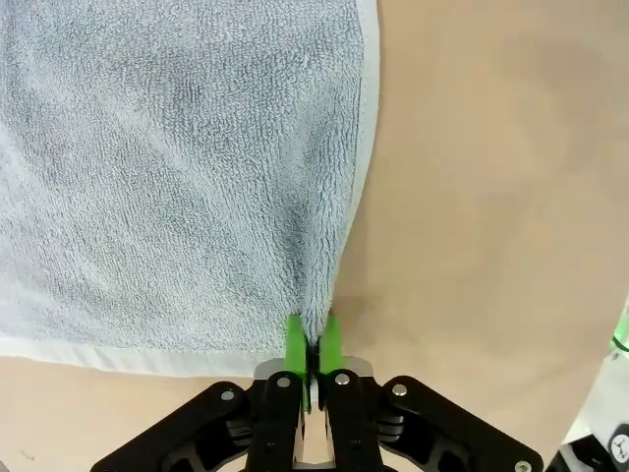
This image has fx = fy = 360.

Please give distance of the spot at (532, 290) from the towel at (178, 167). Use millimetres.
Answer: ~170 millimetres
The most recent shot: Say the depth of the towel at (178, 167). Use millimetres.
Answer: Its depth is about 133 millimetres.
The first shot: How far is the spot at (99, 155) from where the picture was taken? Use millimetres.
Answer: Approximately 131 millimetres.
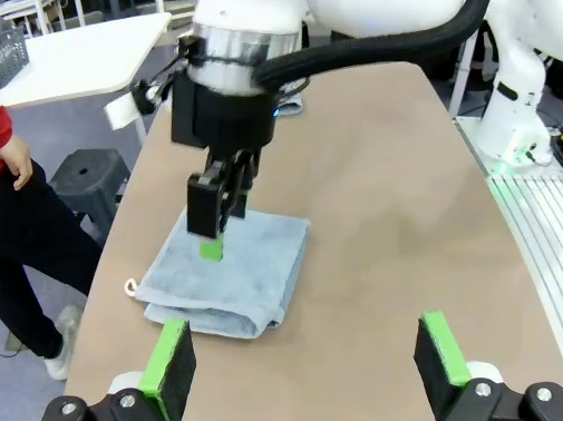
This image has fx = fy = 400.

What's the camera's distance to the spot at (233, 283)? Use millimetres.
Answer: Approximately 498 millimetres.
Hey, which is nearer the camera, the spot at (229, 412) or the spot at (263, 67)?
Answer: Going with the spot at (263, 67).
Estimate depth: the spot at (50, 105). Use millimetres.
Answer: The spot at (50, 105) sits about 2654 millimetres away.
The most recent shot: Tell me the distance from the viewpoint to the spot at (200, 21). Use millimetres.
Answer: Its depth is about 294 millimetres.
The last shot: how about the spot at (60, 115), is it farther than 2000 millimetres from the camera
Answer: Yes.
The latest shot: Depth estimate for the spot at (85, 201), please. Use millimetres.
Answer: 1339 millimetres, roughly.
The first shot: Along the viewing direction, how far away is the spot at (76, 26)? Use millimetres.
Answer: It's about 109 millimetres away.
